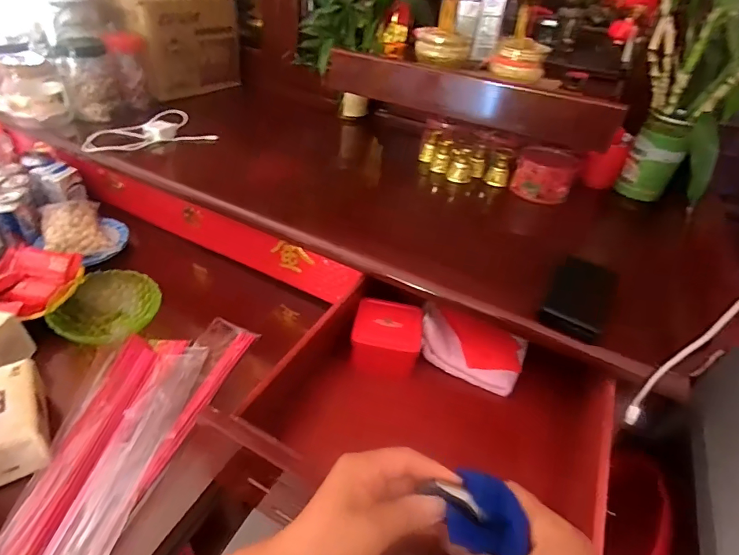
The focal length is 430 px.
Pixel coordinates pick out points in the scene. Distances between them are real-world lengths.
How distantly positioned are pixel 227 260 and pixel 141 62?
0.489 m

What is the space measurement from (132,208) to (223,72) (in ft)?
1.519

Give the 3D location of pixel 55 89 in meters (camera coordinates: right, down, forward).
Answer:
(-0.675, -0.403, 0.876)

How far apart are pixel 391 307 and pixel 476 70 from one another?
43.9cm

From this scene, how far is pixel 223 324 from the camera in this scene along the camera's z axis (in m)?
0.717

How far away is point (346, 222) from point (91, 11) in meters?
0.763

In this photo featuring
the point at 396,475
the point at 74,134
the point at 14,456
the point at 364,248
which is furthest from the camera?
the point at 364,248

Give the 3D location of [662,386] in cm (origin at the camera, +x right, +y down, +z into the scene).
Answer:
(31.9, 11.9, 48.4)

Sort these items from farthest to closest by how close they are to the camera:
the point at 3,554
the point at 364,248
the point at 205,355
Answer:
the point at 364,248 > the point at 205,355 > the point at 3,554

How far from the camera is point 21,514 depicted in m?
0.443

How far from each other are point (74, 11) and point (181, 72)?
0.772ft

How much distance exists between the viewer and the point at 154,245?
0.971 meters

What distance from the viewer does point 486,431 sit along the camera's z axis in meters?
0.592

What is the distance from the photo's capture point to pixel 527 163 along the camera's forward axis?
784mm

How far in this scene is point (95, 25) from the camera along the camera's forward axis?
3.040ft

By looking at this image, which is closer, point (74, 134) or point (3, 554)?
point (3, 554)

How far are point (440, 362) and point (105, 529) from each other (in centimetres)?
45.9

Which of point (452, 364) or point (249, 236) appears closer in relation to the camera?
point (452, 364)

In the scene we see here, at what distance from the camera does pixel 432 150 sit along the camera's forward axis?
87.5 cm

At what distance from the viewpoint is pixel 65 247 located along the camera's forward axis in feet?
2.585

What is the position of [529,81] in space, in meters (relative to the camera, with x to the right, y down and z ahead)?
(0.254, -0.312, 0.696)

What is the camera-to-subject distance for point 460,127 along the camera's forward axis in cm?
90.9

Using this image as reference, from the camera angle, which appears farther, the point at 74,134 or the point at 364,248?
the point at 364,248
